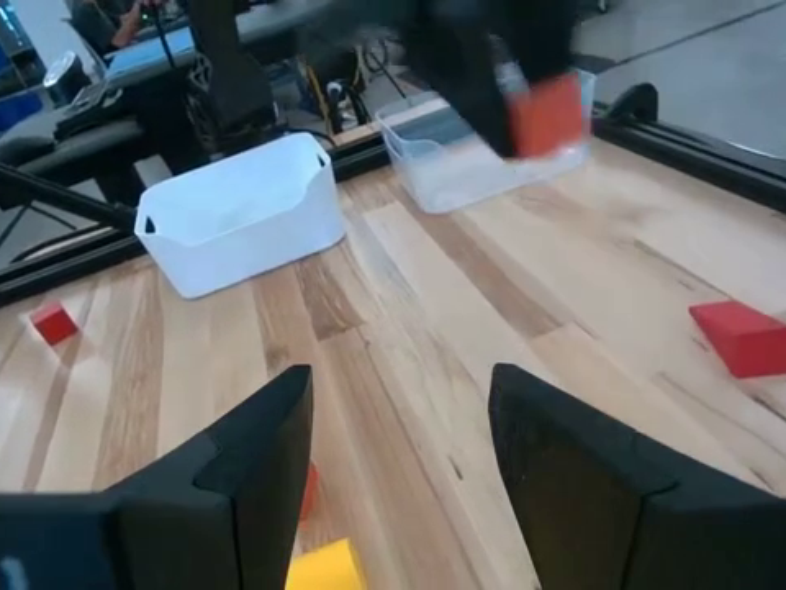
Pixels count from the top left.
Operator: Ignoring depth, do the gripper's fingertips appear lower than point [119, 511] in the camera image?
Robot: No.
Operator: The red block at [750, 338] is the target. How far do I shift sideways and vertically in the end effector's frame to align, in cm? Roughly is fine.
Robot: Right: 21 centimeters, then down: 7 centimeters.
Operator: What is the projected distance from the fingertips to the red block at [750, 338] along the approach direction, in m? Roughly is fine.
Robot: About 0.17 meters.
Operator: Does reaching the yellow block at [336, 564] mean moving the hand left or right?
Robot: Left.
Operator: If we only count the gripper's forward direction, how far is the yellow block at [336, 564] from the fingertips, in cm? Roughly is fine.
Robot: About 9 centimeters.
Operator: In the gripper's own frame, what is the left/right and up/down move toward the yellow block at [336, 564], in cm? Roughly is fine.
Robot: Left: 2 centimeters, then down: 14 centimeters.
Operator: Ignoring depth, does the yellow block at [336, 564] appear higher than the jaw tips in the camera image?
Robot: No.
